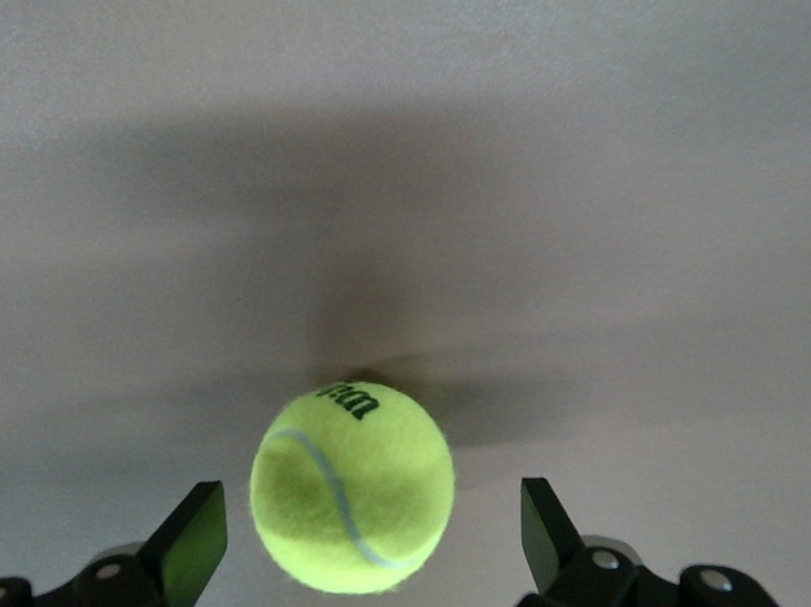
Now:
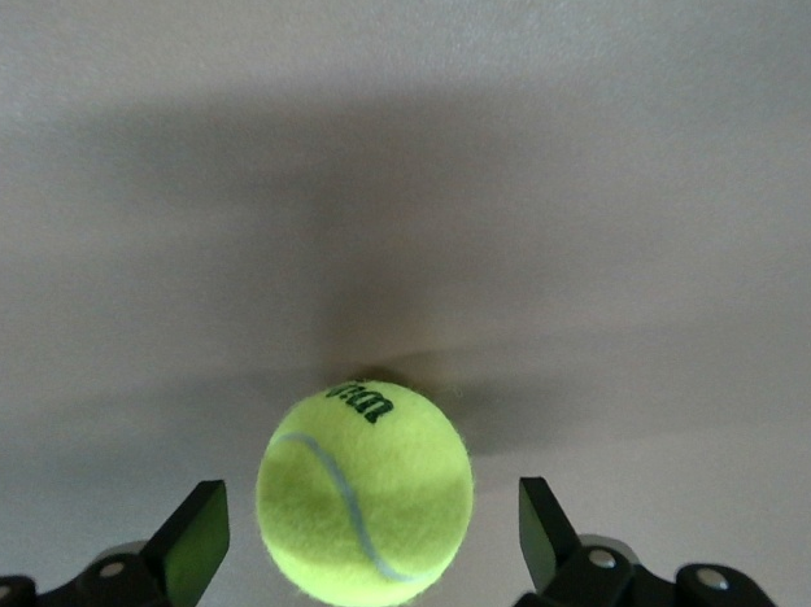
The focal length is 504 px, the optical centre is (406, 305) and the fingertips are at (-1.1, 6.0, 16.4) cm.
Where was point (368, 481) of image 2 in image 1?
[355, 473]
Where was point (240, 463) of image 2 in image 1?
[236, 462]
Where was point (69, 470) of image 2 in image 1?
[70, 468]
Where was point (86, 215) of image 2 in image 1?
[93, 226]
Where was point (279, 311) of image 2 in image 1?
[274, 316]
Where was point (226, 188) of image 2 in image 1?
[224, 201]
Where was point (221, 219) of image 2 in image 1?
[219, 230]
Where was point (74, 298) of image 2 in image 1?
[79, 304]
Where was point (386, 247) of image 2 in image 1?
[376, 255]
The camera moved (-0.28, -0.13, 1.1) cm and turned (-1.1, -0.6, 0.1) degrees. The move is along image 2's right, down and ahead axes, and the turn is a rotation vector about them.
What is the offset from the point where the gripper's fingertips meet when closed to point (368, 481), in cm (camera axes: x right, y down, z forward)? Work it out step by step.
Same point in image 1: (355, 473)
Lens distortion: small
Without the rotation = (355, 473) rotated by (1.1, 0.6, -0.1) degrees = (361, 462)
Disparity in y = 462 − 481 = -19 px
Pixels from centre = 462 − 305 = 157 px
Depth = (focal length × move down − pixels from centre × move ahead) / disparity = (504 × (-0.13) − 157 × 1.1) / (-19) = (-65.52 − 172.7) / (-19) = -238.22 / (-19) = 12.5 cm
Right of the camera = (x − centre x) × depth / focal length = (368 − 406) × 12.5 / 504 = -0.9 cm
Down from the camera = (y − centre y) × depth / focal length = (481 − 305) × 12.5 / 504 = 4.4 cm
Offset = (right, down, depth) − fingertips = (-0.9, 4.4, 12.5) − (-1.1, 6.0, 16.4) = (0.2, -1.6, -3.9) cm
Would the fingertips close on that exact spot? no
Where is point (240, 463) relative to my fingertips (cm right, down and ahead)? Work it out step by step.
Same point in image 1: (236, 462)
Lens distortion: small
Without the rotation = (236, 462) rotated by (1.1, 0.6, -0.1) degrees = (243, 451)
Disparity in y = 451 − 463 = -12 px
Pixels from centre = 451 − 305 = 146 px
Depth = (focal length × move down − pixels from centre × move ahead) / disparity = (504 × (-0.13) − 146 × 1.1) / (-12) = (-65.52 − 160.6) / (-12) = -226.12 / (-12) = 18.8 cm
Right of the camera = (x − centre x) × depth / focal length = (240 − 406) × 18.8 / 504 = -6.2 cm
Down from the camera = (y − centre y) × depth / focal length = (463 − 305) × 18.8 / 504 = 5.9 cm
Offset = (right, down, depth) − fingertips = (-6.2, 5.9, 18.8) − (-1.1, 6.0, 16.4) = (-5.1, -0.1, 2.4) cm
Would the fingertips close on that exact spot? no
